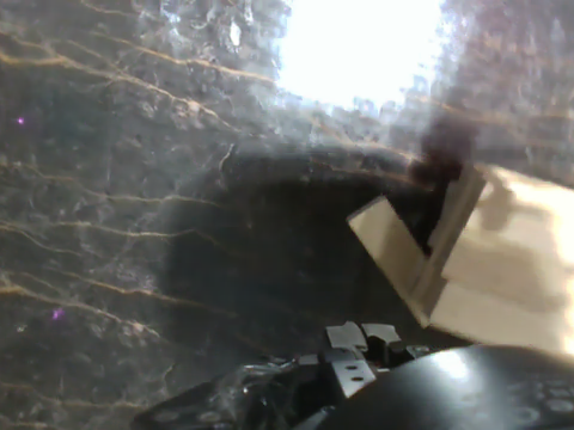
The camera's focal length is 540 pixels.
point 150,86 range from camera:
12.4 in.
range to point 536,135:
12.4 in.
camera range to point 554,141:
12.4 in.
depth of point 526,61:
12.1 in.
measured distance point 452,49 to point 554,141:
3.1 in.
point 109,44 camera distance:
12.3 in.
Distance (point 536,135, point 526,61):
1.6 in.
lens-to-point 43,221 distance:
13.2 in.
